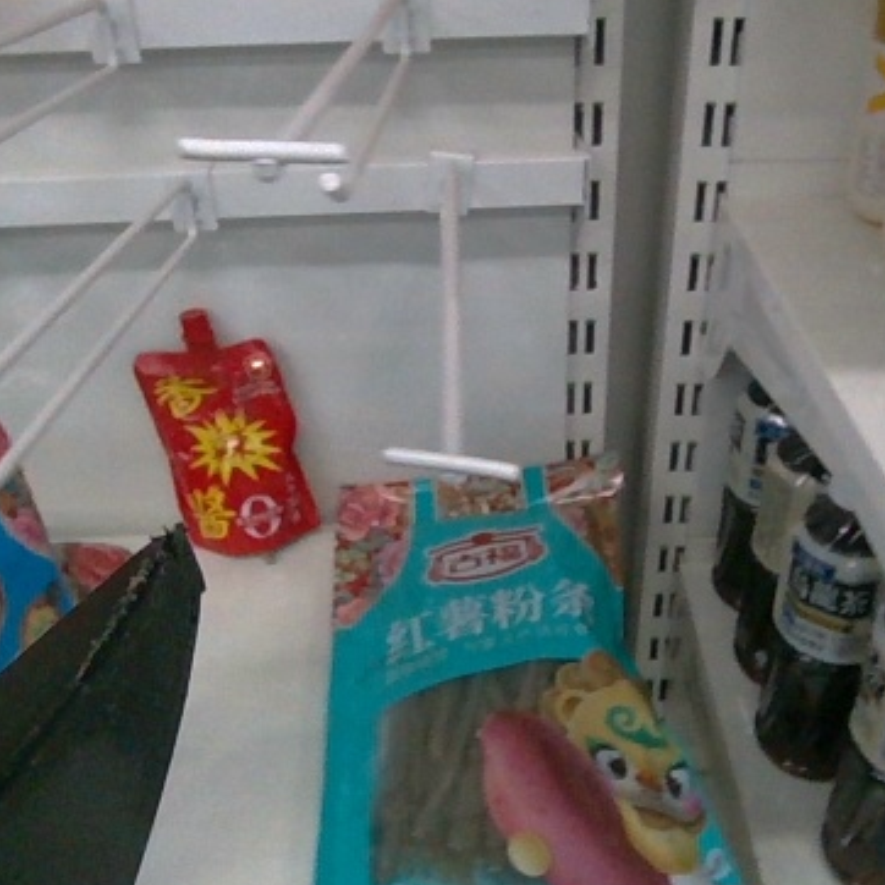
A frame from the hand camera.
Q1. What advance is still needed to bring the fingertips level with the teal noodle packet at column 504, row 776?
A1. 22.6 cm in the pointing direction.

